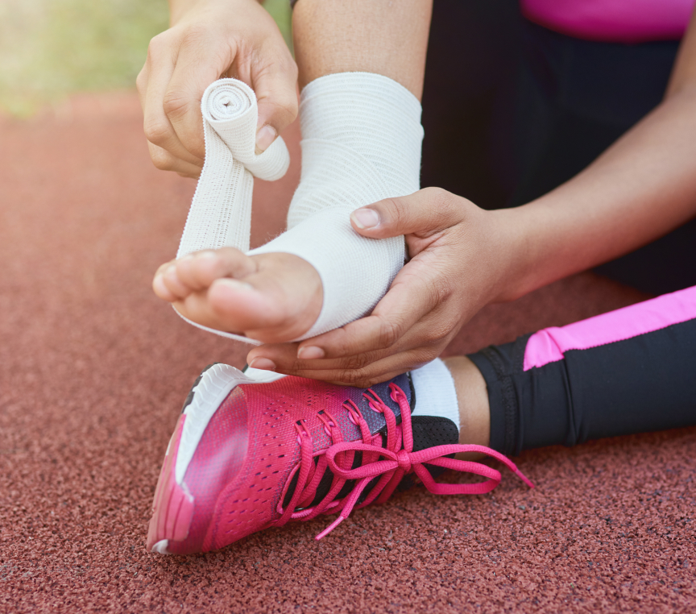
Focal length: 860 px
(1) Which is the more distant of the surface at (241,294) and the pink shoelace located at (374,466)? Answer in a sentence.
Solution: Between the surface at (241,294) and the pink shoelace located at (374,466), the more distant from the lens is the pink shoelace located at (374,466).
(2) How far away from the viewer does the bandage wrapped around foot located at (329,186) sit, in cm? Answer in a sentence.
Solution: The camera is separated from the bandage wrapped around foot located at (329,186) by 55.6 cm.
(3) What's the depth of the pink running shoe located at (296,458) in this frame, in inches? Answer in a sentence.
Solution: The z-distance from the camera to the pink running shoe located at (296,458) is 21.0 in.
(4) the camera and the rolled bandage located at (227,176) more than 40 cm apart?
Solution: Yep
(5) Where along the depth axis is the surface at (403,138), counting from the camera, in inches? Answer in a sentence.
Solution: From the viewpoint of this photo, the surface at (403,138) is 22.9 in away.
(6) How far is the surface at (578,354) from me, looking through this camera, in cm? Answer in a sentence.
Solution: The camera sees the surface at (578,354) at a depth of 59.2 cm.
